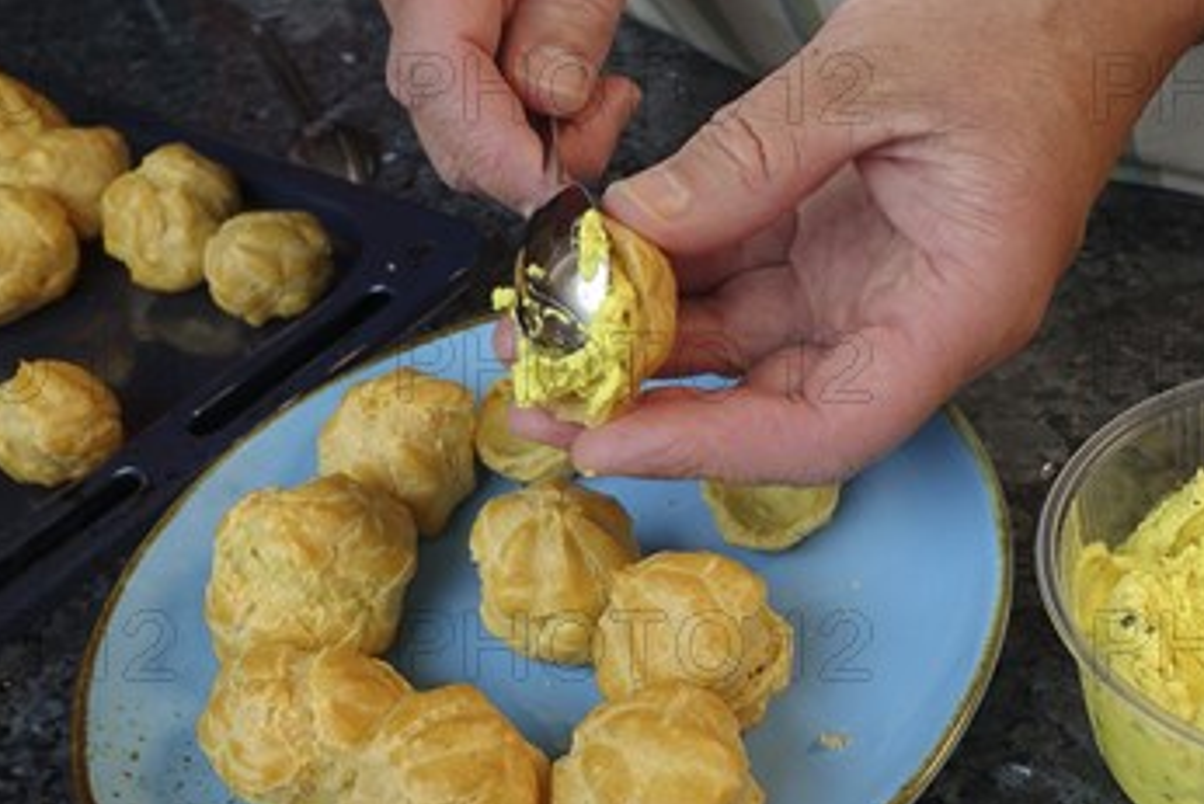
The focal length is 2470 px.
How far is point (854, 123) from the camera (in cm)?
66.9
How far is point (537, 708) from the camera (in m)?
0.732
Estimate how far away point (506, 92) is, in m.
0.780
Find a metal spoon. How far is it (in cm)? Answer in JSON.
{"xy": [555, 262], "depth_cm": 69.4}
